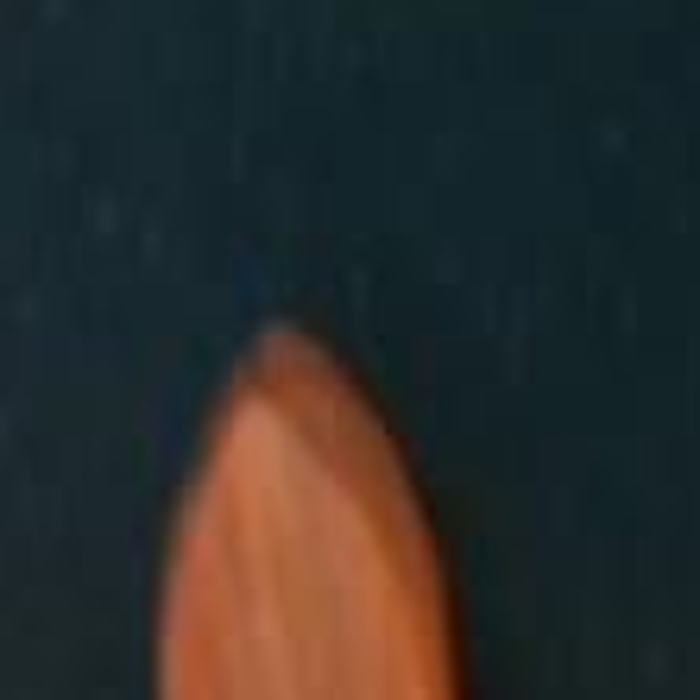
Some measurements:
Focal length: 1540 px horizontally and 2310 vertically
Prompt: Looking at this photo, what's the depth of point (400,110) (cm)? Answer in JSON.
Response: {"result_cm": 10.6}

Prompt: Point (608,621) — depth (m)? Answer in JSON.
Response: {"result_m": 0.110}

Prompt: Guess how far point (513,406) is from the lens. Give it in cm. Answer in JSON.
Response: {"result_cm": 10.9}

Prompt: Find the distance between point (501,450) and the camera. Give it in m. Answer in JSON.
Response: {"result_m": 0.109}

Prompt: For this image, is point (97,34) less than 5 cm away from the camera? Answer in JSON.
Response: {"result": false}

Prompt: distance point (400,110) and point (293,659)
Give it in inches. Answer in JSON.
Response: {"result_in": 1.1}

